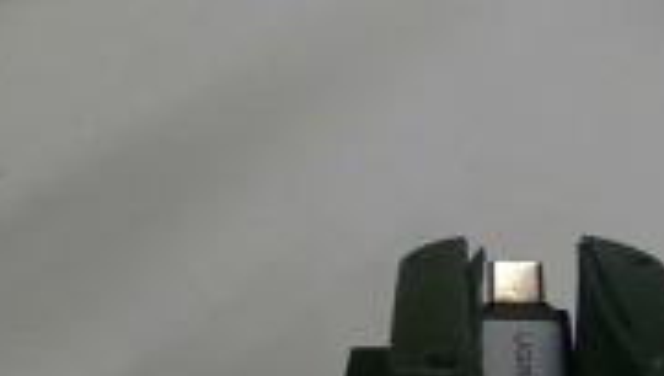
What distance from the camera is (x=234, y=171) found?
0.20 metres

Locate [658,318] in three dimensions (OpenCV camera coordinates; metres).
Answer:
(0.030, 0.012, 0.070)

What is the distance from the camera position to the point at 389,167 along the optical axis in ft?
0.66

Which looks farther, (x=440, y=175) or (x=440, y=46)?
(x=440, y=46)

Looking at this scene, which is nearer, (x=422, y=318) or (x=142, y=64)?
(x=422, y=318)

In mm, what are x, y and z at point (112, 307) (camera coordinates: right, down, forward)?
(-46, 26, 177)

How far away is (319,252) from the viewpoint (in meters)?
0.18

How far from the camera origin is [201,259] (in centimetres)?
18.4

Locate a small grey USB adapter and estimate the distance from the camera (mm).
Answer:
[525, 374], 84 mm

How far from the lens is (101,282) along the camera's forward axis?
18.1cm

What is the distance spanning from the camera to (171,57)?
222mm

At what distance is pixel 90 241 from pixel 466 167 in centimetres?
9.0

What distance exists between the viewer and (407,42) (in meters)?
0.23

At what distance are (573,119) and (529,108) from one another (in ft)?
0.04

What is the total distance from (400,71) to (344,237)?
56 millimetres

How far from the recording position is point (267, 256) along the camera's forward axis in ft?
0.61

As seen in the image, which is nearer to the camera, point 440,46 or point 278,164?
point 278,164
